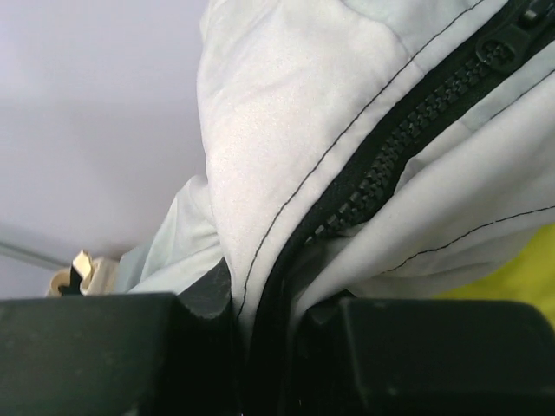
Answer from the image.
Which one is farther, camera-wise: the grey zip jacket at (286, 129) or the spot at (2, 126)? spot at (2, 126)
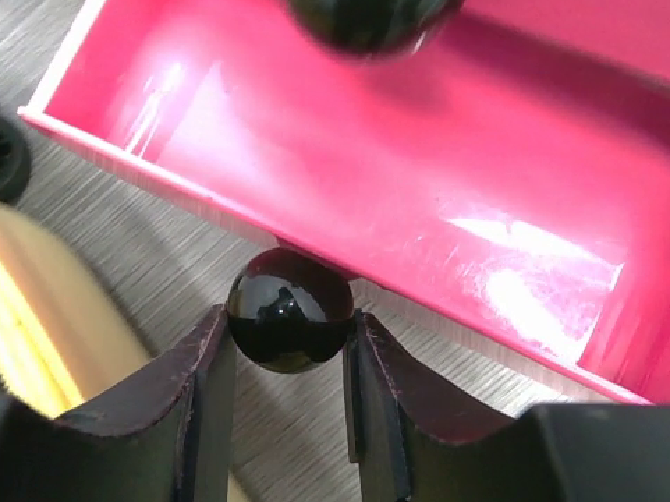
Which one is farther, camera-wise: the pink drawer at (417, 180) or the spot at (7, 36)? spot at (7, 36)
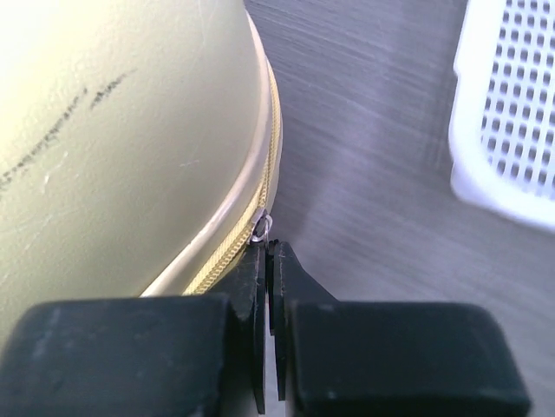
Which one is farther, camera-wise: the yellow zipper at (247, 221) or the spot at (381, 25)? spot at (381, 25)
